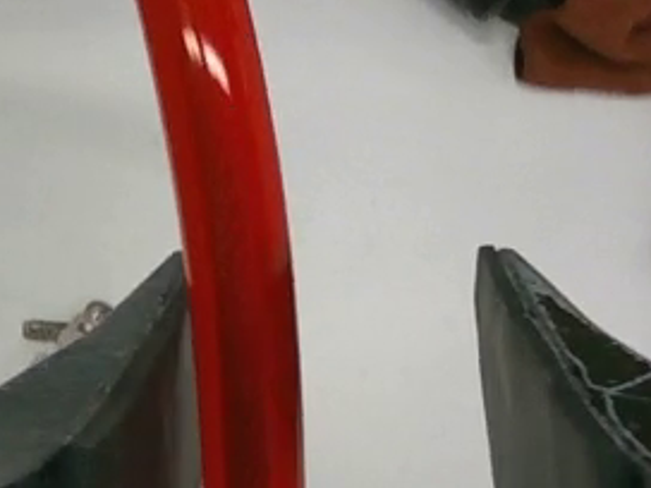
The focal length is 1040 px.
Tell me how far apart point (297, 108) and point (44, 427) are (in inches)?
15.46

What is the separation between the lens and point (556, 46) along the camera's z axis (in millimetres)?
549

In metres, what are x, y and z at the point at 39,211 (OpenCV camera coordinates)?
(-0.107, -0.013, 0.394)

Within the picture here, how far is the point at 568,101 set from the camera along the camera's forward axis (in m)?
0.563

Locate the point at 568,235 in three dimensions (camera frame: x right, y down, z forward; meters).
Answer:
(0.124, -0.005, 0.527)

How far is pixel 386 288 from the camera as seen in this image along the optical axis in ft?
1.506

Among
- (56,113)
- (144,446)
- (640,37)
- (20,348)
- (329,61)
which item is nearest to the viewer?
(144,446)

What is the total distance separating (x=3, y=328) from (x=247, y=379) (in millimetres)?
279

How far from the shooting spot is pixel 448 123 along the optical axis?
0.513 m

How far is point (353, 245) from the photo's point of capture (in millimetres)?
459

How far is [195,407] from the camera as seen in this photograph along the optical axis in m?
0.122

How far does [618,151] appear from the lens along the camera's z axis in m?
0.567

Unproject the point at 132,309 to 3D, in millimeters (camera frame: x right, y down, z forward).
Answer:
(-21, 7, 118)

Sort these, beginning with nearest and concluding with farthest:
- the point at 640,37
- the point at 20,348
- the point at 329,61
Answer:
the point at 20,348 → the point at 329,61 → the point at 640,37

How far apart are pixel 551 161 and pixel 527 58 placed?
0.186 ft

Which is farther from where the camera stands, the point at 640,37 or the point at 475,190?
the point at 640,37

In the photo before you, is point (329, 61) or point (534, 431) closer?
point (534, 431)

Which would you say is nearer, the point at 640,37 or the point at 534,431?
the point at 534,431

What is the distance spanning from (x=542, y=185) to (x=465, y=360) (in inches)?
4.46

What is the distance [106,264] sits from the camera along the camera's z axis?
0.400m

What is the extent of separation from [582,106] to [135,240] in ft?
0.916

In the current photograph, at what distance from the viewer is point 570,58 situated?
554 millimetres

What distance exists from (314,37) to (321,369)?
16.3 cm
